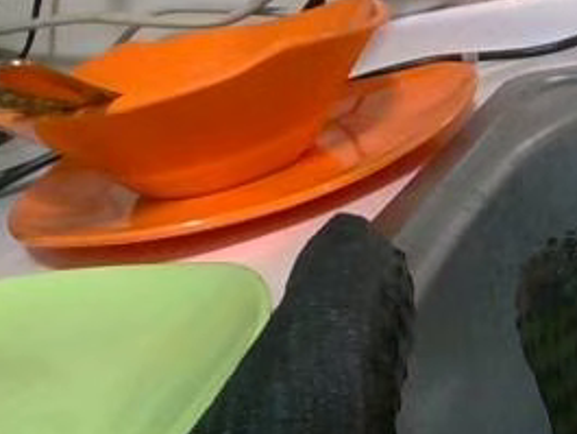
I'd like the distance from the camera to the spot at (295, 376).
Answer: 6.9 cm.
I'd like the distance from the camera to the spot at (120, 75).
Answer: 48.4 cm.
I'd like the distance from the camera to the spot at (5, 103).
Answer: 32.4 cm.
